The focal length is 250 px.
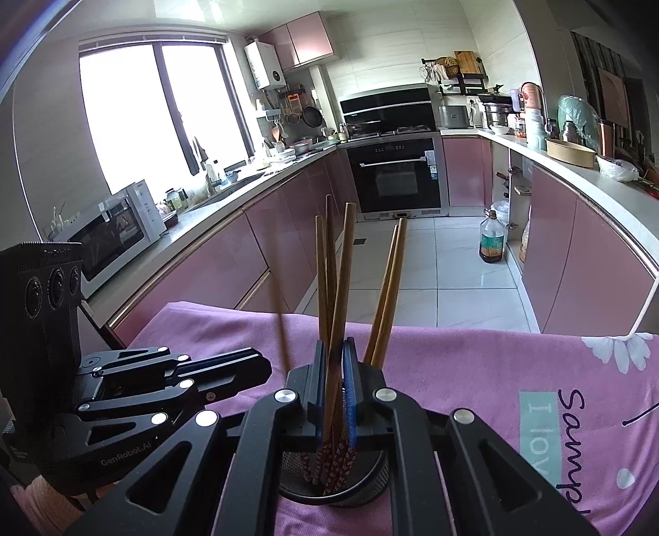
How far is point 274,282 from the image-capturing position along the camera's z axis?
1203 mm

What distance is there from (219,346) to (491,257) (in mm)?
1618

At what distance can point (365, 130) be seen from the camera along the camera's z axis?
197.4 centimetres

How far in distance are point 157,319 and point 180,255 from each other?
0.321 m

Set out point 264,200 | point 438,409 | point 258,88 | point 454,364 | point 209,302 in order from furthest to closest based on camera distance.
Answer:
1. point 258,88
2. point 264,200
3. point 209,302
4. point 454,364
5. point 438,409

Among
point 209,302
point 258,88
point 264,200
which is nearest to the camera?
point 209,302

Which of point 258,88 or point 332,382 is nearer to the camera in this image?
point 332,382

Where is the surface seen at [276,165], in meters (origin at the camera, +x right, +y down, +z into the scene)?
(-0.354, -0.781, 1.496)

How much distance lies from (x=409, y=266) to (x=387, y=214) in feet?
2.591

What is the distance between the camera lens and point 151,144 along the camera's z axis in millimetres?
1079

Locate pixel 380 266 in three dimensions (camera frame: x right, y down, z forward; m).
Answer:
(0.341, -0.128, 1.701)

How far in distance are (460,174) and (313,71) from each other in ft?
5.833

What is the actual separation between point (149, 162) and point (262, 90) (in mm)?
1328

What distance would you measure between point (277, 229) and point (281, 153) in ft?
2.936

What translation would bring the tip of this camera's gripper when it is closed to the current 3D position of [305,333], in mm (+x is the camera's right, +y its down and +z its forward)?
(-33, 26, 195)

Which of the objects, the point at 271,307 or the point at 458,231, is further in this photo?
the point at 458,231

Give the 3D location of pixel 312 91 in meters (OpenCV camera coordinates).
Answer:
(-0.192, -2.023, 2.074)

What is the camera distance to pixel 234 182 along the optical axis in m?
1.504

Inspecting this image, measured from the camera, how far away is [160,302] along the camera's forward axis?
63.2 centimetres

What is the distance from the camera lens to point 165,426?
7.1 cm

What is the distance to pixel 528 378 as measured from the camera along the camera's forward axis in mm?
189

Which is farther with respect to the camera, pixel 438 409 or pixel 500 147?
pixel 500 147

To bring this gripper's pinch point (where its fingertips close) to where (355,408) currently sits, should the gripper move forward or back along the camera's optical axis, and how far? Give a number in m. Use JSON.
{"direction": "back", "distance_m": 0.055}

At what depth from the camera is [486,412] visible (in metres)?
0.184

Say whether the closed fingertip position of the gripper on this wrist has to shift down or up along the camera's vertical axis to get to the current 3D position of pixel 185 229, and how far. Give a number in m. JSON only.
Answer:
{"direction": "up", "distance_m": 0.231}

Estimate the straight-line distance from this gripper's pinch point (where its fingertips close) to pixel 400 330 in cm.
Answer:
17.4

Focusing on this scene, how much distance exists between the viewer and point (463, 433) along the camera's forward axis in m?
0.055
